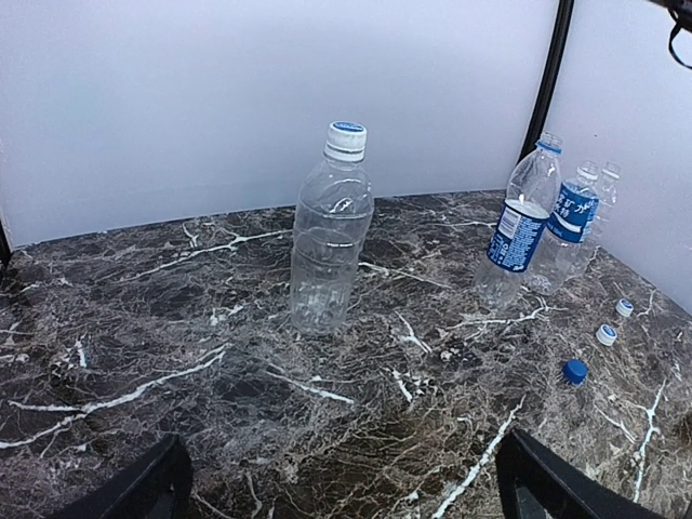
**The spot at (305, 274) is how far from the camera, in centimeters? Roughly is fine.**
34 cm.

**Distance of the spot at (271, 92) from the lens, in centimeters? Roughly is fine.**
Approximately 54 cm.

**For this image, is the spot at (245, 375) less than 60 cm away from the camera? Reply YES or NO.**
YES

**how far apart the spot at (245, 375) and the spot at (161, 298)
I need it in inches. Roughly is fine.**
I get 6 in.

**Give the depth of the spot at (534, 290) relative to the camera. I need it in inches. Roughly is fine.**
Close to 20 in.

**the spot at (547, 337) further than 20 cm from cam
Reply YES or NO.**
YES

